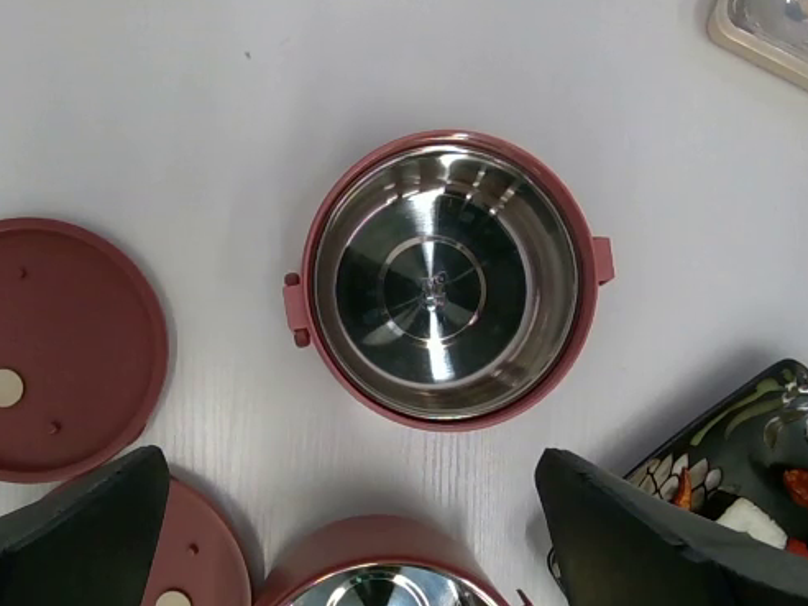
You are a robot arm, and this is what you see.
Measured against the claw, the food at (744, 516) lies right.
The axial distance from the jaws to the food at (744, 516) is 0.092 metres.
